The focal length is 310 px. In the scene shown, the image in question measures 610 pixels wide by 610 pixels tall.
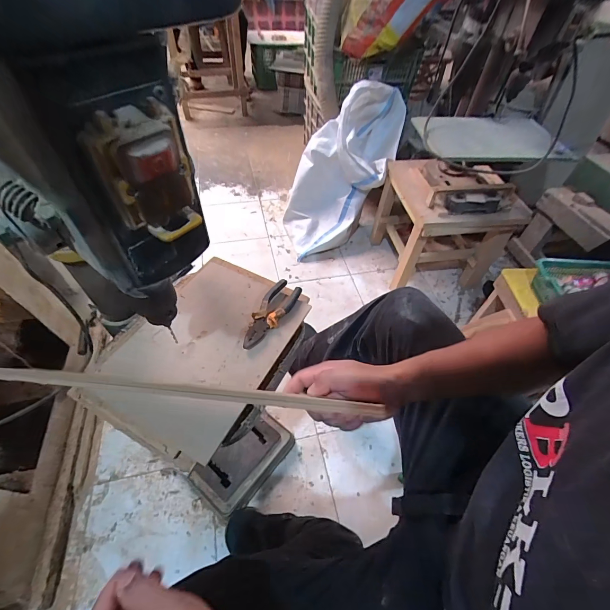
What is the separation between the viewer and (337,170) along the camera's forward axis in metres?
1.33

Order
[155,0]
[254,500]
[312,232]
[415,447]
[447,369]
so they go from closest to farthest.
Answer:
[155,0] < [447,369] < [415,447] < [254,500] < [312,232]

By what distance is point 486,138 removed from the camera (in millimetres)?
829

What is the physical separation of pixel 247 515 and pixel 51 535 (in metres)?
0.43

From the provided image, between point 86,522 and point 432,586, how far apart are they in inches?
31.55

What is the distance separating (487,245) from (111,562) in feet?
4.77

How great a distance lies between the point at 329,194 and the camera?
4.520ft

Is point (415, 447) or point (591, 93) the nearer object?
point (415, 447)

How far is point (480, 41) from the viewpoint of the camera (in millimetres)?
800

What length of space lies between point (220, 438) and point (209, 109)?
9.017ft

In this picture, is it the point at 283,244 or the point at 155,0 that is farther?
the point at 283,244

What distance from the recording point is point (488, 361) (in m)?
0.40

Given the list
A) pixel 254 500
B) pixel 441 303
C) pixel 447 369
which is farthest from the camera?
pixel 441 303

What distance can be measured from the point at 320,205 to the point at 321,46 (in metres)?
0.62

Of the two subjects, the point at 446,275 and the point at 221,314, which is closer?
the point at 221,314

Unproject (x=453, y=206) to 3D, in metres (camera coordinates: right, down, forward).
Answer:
(0.457, -0.304, 0.966)

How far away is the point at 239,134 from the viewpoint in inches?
86.61

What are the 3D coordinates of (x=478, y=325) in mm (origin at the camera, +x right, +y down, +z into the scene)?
(523, 62, 947)

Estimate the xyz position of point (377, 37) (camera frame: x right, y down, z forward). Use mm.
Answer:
(262, -968, 1138)

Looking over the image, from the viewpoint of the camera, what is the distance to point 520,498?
273 mm

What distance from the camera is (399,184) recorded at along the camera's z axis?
3.591ft

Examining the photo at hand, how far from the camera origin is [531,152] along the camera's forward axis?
0.78m

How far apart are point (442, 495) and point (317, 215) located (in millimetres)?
1191
